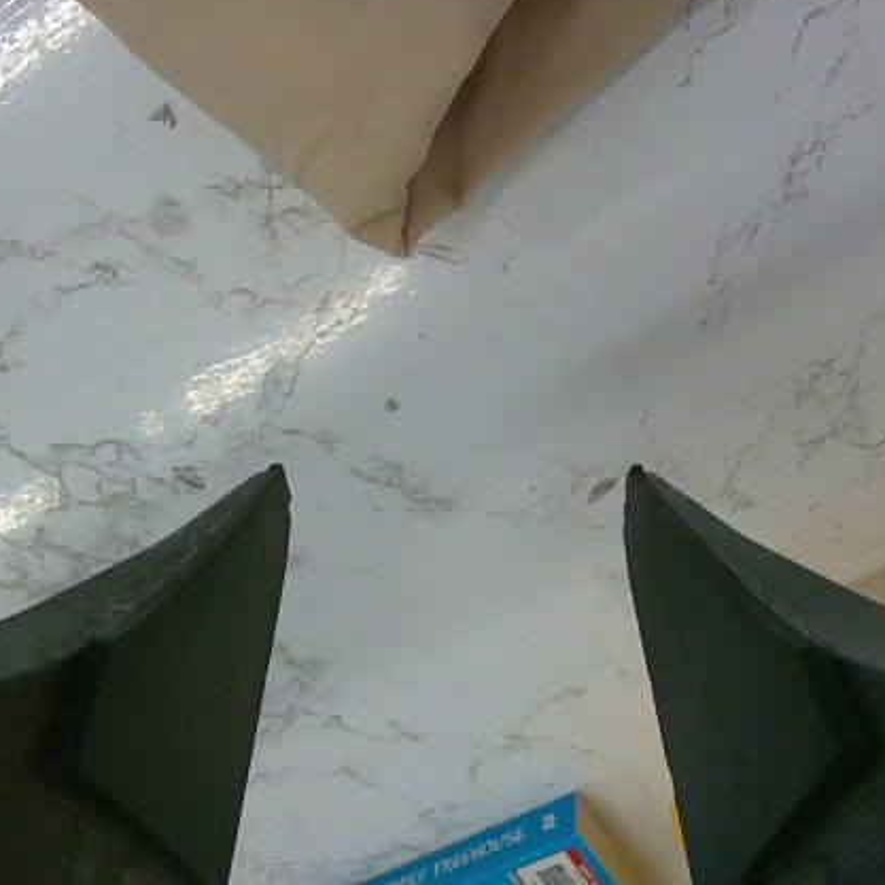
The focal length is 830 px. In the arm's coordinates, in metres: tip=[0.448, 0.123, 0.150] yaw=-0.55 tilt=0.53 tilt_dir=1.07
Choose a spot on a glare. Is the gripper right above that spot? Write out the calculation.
Glare: at (3, 47)
Going straight down, the gripper lands at: (468, 304)
Gap right in the image ≈ -0.145 m
Gap up in the image ≈ 0.081 m
Image right, in the arm's axes = (cos(yaw), sin(yaw)) = (cos(-0.55), sin(-0.55)) = (0.853, -0.523)
Image up, in the arm's axes = (-sin(yaw), cos(yaw)) = (0.523, 0.853)
Move = gap right * image right + gap up * image up = -0.145 * (0.853, -0.523) + 0.081 * (0.523, 0.853) = (-0.081, 0.145) m
Target = tip + move = (0.448, 0.123) + (-0.081, 0.145) = (0.367, 0.268) m
Length of the move = sqrt((-0.081)^2 + 0.145^2) = 0.166 m
Lined up (within 0.02 m)? 0.166 >= 0.02, so no
